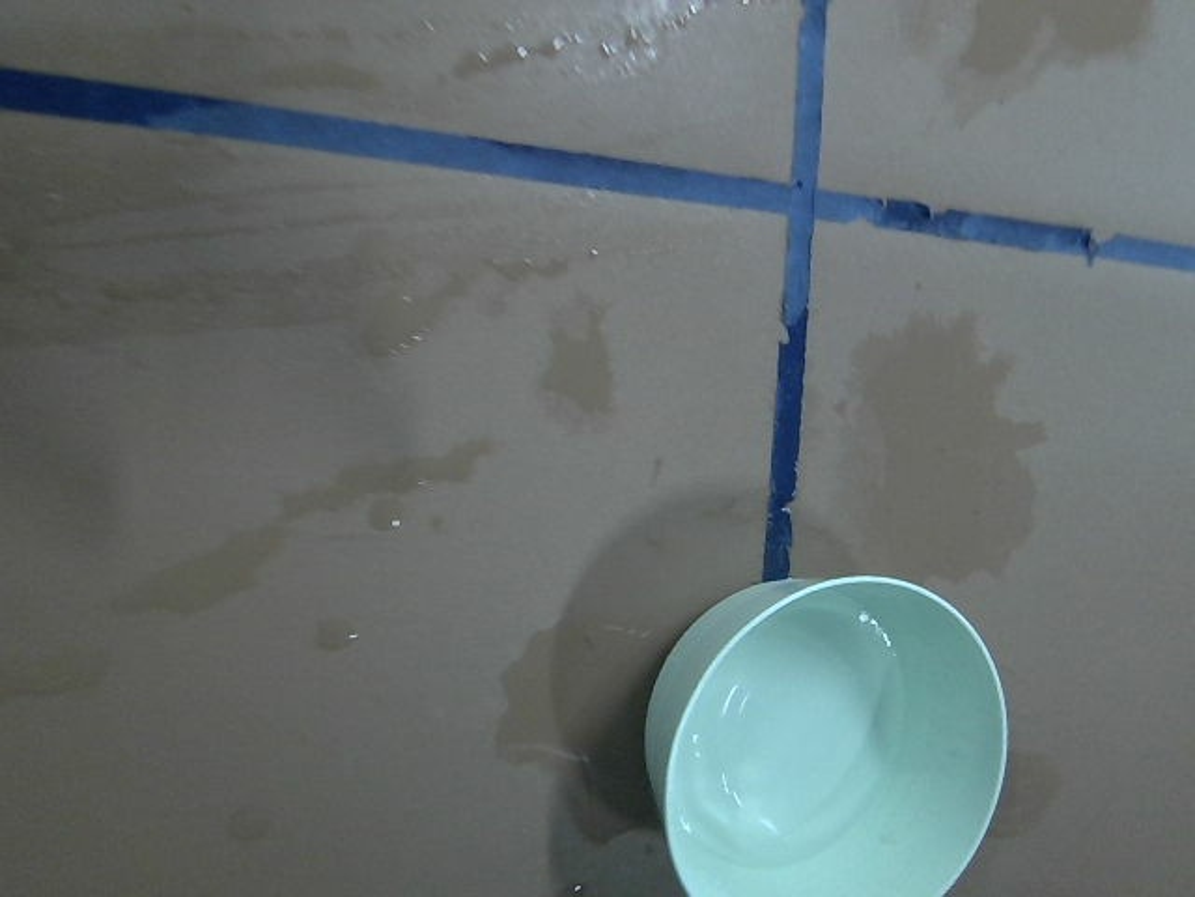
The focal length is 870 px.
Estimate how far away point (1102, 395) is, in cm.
33.7
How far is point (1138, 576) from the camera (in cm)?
35.0
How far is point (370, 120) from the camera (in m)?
0.246
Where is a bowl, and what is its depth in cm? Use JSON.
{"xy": [828, 720], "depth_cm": 30.5}
